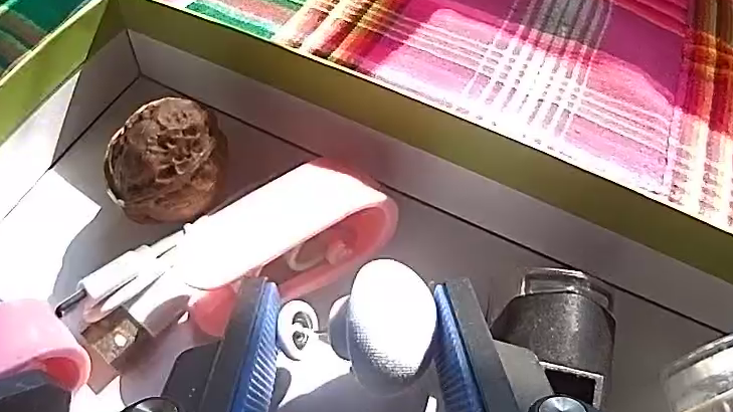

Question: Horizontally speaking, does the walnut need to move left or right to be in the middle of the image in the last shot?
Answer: Right.

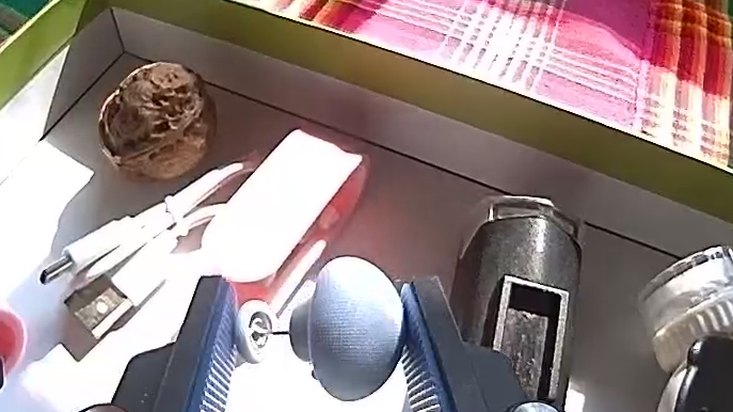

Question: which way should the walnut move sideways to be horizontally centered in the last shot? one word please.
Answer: Right.

